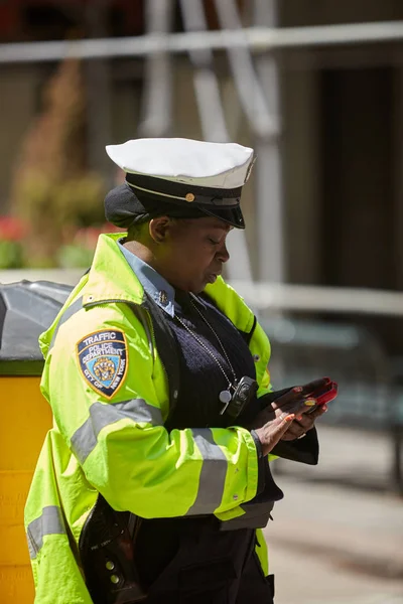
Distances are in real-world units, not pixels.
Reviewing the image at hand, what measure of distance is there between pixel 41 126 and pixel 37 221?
1730 mm

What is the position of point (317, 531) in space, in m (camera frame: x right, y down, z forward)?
(0.63, 1.24, 13.22)

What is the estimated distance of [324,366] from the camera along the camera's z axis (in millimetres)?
17109

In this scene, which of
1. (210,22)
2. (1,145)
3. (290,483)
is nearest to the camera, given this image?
(290,483)

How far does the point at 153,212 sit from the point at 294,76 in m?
16.8

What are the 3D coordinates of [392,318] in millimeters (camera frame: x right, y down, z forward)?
(1777, 155, 22703)

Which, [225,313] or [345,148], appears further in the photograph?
[345,148]

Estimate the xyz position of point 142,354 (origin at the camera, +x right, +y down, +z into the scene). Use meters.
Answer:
(-0.12, 0.11, 4.87)

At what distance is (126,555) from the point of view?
5031mm

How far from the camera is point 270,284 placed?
1683 cm

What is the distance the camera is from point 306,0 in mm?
21562

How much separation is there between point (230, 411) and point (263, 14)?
1147cm

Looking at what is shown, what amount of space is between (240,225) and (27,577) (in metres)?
1.06

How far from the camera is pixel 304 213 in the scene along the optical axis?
22266mm

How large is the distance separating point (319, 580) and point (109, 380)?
6.85m

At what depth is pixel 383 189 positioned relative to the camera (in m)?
22.6

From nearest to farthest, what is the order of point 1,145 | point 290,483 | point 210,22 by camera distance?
point 290,483 → point 210,22 → point 1,145

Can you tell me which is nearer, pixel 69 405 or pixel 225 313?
pixel 69 405

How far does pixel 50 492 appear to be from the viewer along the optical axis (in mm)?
5102

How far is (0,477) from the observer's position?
568cm

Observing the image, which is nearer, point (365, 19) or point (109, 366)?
point (109, 366)

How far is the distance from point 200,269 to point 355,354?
11.2 metres

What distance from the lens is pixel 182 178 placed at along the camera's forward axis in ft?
16.4
